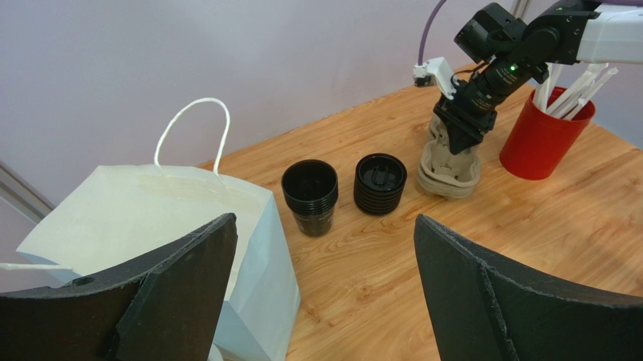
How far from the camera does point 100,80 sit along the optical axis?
527mm

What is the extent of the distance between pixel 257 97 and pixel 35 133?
38.3cm

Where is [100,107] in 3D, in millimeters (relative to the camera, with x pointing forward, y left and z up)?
(554, 387, 132)

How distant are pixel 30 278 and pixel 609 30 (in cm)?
86.9

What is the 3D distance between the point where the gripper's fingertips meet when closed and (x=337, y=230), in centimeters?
46.2

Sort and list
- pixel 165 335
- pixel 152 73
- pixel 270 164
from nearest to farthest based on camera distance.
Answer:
pixel 165 335 → pixel 152 73 → pixel 270 164

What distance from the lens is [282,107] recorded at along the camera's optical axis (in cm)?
73.7

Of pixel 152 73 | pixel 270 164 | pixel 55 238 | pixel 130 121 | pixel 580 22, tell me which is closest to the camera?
pixel 55 238

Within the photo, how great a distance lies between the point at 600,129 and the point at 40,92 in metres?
1.109

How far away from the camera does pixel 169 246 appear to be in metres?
0.103

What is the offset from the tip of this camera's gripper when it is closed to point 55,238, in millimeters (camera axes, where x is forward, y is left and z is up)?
(164, 262, -34)

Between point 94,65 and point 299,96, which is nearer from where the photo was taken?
point 94,65

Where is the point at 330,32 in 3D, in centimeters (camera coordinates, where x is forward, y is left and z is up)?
(66.8, -1.0, 31.2)

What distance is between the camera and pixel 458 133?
1.822 ft

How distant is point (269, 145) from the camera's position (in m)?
0.761

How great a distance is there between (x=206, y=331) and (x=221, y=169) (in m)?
0.638

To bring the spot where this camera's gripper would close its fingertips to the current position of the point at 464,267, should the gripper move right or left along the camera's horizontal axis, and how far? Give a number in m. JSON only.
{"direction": "right", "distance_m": 0.041}

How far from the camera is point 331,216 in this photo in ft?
1.847

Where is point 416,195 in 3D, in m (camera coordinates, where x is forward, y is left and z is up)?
(0.648, -0.179, -0.024)

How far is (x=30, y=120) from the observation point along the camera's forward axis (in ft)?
1.699

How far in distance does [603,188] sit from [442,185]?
1.139 feet

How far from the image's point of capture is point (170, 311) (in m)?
0.086

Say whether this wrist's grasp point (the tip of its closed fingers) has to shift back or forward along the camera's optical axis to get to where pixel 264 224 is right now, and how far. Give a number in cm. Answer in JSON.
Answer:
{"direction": "forward", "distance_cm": 16.2}

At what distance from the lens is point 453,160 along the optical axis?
60.3 cm

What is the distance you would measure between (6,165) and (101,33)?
287 mm

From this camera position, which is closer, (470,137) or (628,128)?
(470,137)

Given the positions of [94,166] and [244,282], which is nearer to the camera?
[244,282]
